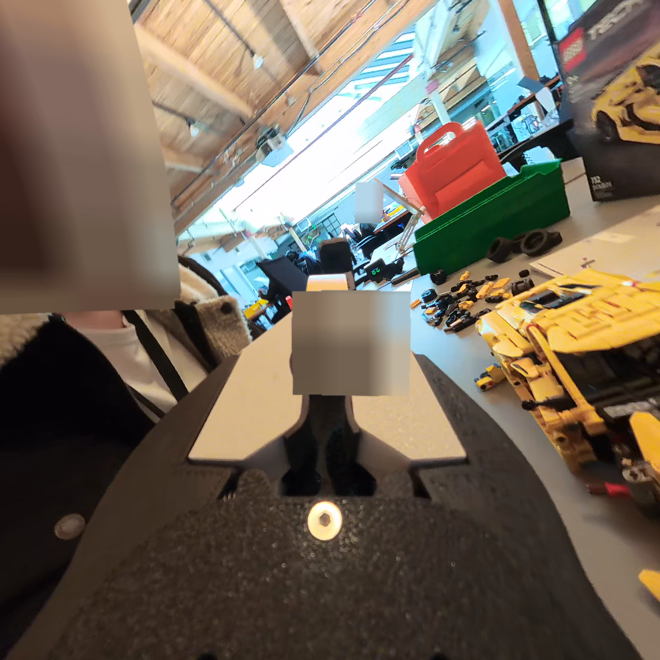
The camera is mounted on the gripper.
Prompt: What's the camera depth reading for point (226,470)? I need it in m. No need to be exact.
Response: around 0.06 m

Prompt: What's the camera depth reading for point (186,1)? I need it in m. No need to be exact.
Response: around 2.55 m

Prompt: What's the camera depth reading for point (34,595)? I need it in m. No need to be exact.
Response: around 0.16 m

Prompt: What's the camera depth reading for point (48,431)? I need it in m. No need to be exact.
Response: around 0.20 m

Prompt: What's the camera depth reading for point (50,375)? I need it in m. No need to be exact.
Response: around 0.21 m

